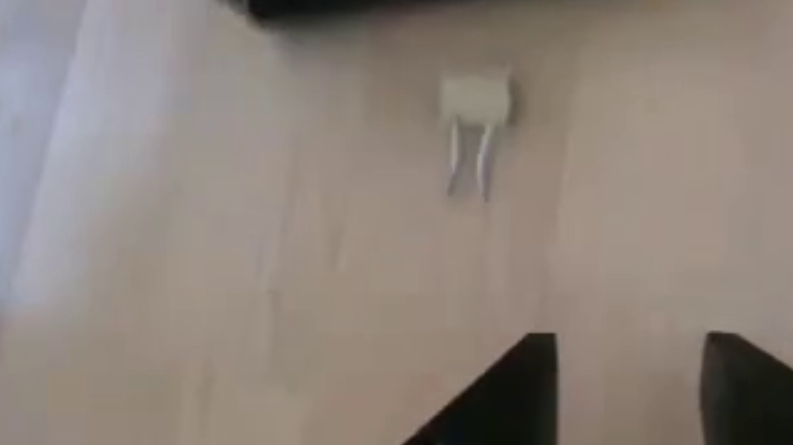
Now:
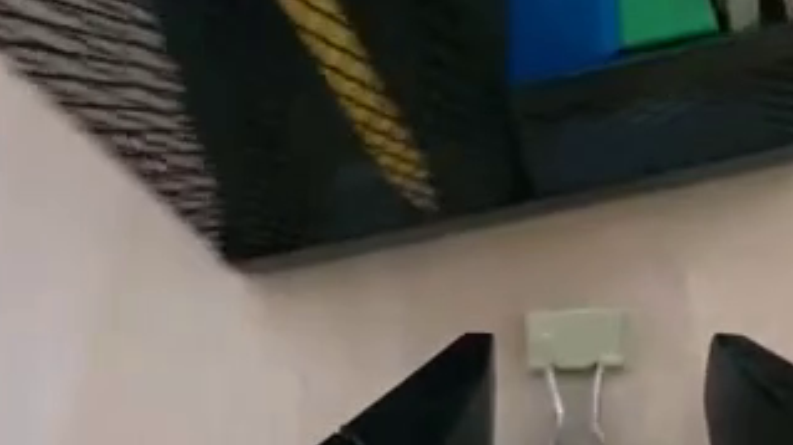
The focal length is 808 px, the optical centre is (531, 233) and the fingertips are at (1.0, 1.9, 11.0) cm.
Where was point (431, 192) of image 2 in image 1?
out of view
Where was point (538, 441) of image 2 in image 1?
[440, 181]
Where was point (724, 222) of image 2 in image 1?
[623, 14]
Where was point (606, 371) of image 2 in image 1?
[494, 128]
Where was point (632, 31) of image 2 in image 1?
out of view
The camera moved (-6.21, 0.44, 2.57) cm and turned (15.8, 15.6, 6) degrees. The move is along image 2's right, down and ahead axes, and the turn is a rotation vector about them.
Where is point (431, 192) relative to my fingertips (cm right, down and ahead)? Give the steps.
Same point in image 1: out of view, so can't triangulate
Depth by eye ~ 13.2 cm
Right of the camera = (x - centre x) * depth / focal length = (431 - 531) * 13.2 / 808 = -1.6 cm
Down from the camera = (y - centre y) * depth / focal length = (192 - 233) * 13.2 / 808 = -0.7 cm
Offset = (right, down, depth) - fingertips = (-1.6, -0.7, 13.2) - (1.0, 1.9, 11.0) = (-2.6, -2.6, 2.2) cm
Between the fingers? no
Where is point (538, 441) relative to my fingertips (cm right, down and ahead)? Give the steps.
Same point in image 1: (440, 181)
Lens distortion: small
Without the rotation = (440, 181) rotated by (-15.8, -15.6, -6) degrees = (205, 435)
Disparity in x = 205 - 538 = -333 px
Pixels from centre = 205 - 531 = -326 px
Depth = (focal length * move right - pixels from centre * move ahead) / disparity = (808 * (-6.21) - (-326) * 2.57) / (-333) = (-5017.68 - (-837.82)) / (-333) = -4179.86 / (-333) = 12.6 cm
Right of the camera = (x - centre x) * depth / focal length = (538 - 531) * 12.6 / 808 = 0.1 cm
Down from the camera = (y - centre y) * depth / focal length = (441 - 233) * 12.6 / 808 = 3.2 cm
Offset = (right, down, depth) - fingertips = (0.1, 3.2, 12.6) - (1.0, 1.9, 11.0) = (-0.9, 1.3, 1.6) cm
Between the fingers? no
